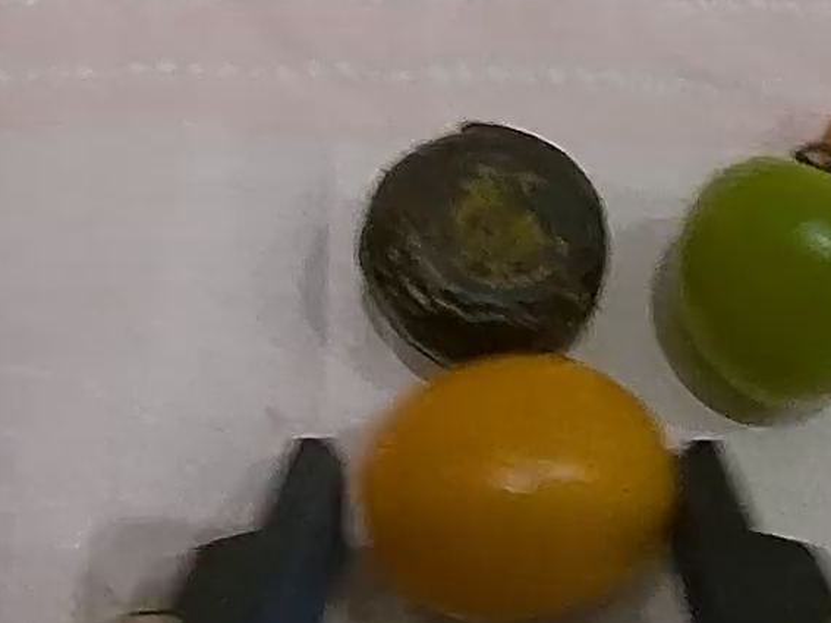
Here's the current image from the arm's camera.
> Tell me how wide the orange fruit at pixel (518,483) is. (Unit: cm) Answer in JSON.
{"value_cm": 3.7}
